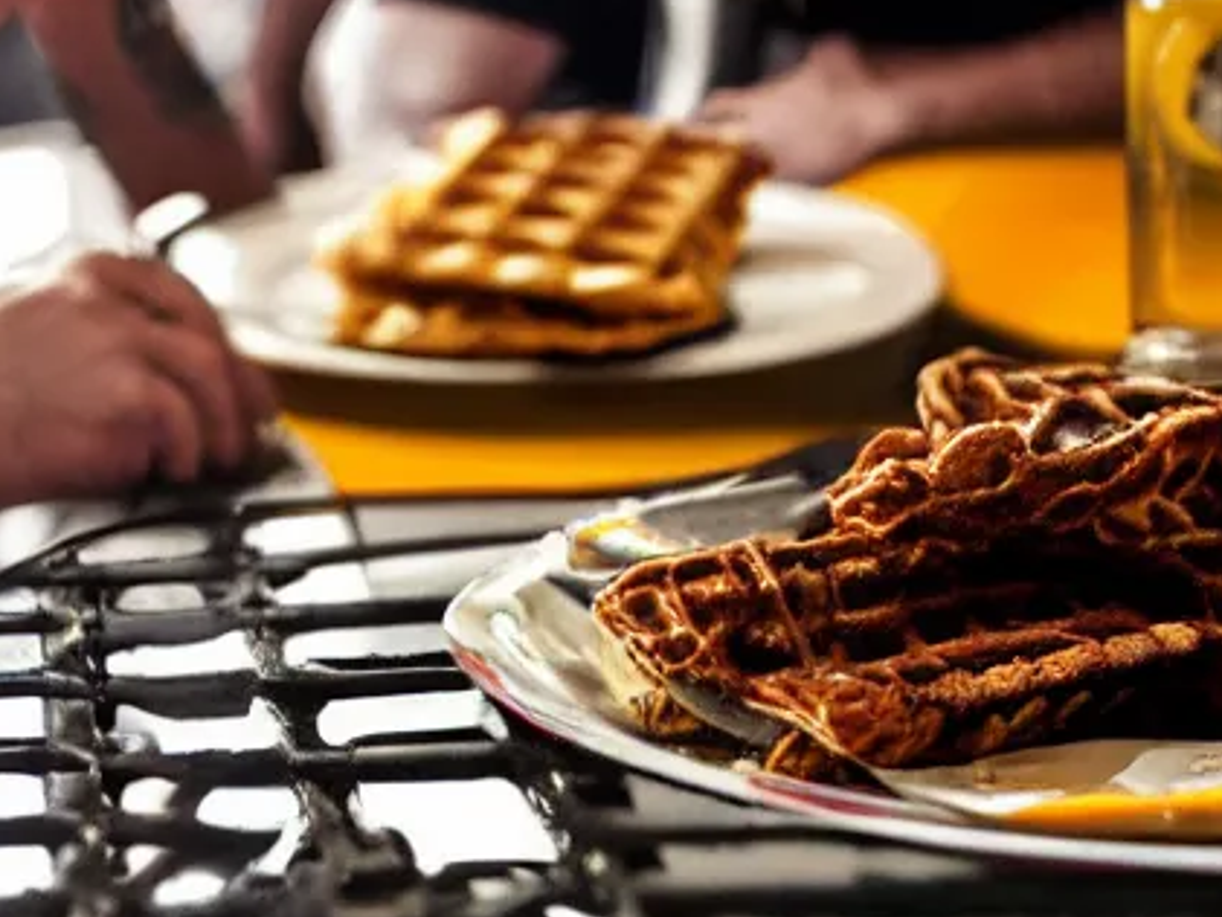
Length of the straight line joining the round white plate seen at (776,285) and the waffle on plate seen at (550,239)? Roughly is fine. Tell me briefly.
Approximately 3 in.
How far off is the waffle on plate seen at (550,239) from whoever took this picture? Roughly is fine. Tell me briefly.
The camera is 46 in from the waffle on plate seen at (550,239).
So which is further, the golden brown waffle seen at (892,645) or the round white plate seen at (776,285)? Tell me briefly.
The round white plate, I'd say.
